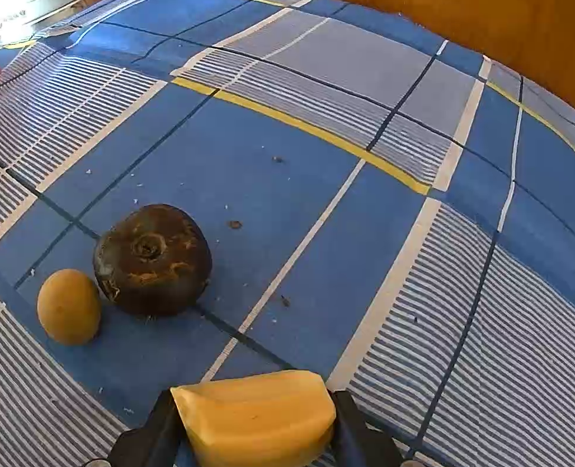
what depth is point (82, 276) at
(in centimetres) 11.4 centimeters.
Estimate how far from the lens point (140, 295) is. (in centimetres) 11.0 centimeters.
How far is point (399, 250) from where the picture was taken in centimetres? 14.9 centimeters.
What depth does the camera see point (486, 305) at in centimetres? 13.8 centimeters.
